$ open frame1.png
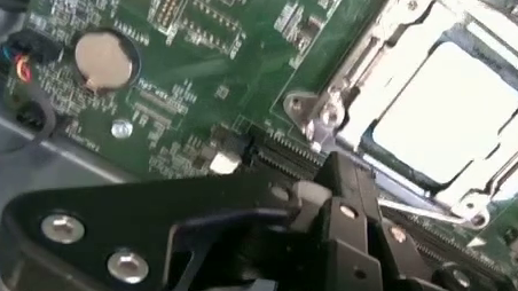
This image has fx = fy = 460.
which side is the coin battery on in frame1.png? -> left
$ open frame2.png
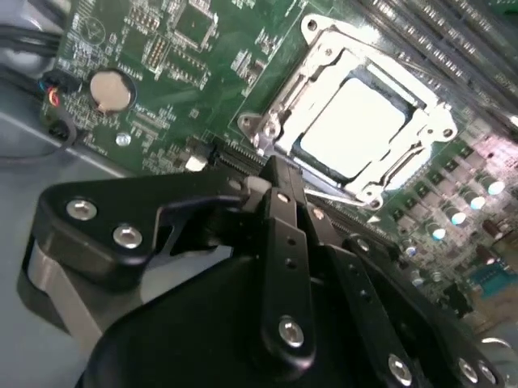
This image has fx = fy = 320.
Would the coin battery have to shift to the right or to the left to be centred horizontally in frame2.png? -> right
